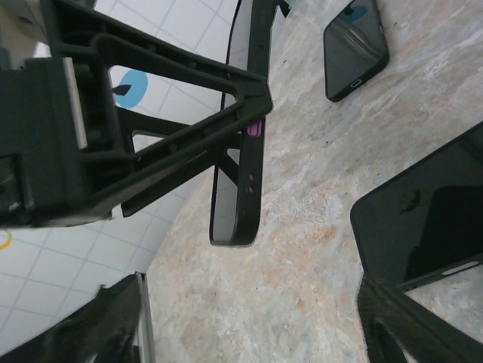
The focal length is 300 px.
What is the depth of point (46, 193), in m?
0.08
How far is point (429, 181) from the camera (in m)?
0.18
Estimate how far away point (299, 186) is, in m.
0.31
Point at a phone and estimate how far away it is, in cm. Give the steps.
Position in the image: (418, 231)
Endpoints: (407, 169), (467, 267)
Span in pixels = sqrt((467 - 407)**2 + (267 - 169)**2) = 115 px
True span ~ 7.1 cm
Depth = focal length * true span / span in pixels = 300 * 7.1 / 115 = 18.5 cm
